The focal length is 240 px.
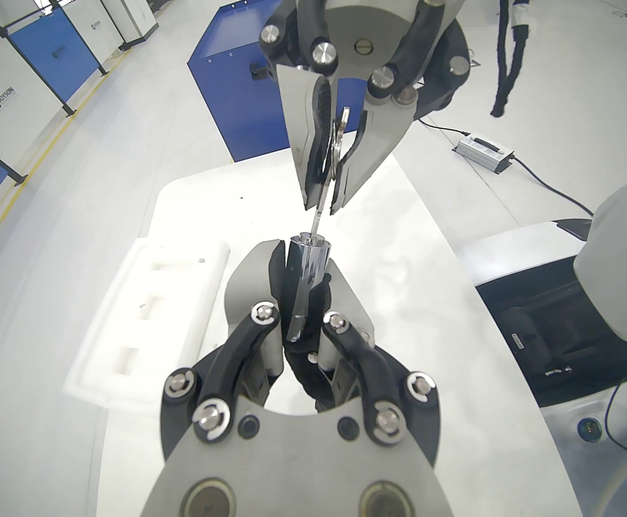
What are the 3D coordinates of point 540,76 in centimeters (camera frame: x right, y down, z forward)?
(190.0, -148.4, 162.5)

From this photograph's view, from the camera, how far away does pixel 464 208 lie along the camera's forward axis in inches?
45.03

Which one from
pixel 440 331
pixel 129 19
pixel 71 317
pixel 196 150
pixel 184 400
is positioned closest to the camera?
pixel 184 400

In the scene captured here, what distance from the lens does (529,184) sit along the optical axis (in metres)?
1.145

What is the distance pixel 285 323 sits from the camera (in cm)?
10.9

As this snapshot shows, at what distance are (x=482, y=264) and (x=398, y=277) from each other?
16.88 inches

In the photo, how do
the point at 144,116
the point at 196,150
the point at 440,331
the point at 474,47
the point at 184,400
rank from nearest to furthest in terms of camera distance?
the point at 184,400
the point at 440,331
the point at 196,150
the point at 474,47
the point at 144,116

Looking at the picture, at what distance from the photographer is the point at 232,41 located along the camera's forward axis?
1.832 feet

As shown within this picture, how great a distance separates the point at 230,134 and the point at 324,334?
2.291 ft

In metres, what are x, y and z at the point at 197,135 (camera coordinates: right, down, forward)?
(-0.884, -1.098, 1.968)

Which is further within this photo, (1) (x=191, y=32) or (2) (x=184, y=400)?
(1) (x=191, y=32)

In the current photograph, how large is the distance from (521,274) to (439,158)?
1.023 meters

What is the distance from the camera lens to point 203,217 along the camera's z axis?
541mm

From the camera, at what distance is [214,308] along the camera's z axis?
0.413 metres

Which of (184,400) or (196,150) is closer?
(184,400)

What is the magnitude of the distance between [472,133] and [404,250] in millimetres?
1421

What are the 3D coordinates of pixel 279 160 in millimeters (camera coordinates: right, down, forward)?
(-52, -263, 595)

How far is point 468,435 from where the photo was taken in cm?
26.1

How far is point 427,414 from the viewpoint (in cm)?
6.3

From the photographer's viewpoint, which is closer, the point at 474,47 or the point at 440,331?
the point at 440,331

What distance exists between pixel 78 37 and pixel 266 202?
5484mm

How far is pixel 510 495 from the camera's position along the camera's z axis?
22.2 cm

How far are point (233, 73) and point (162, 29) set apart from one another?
22.350 ft
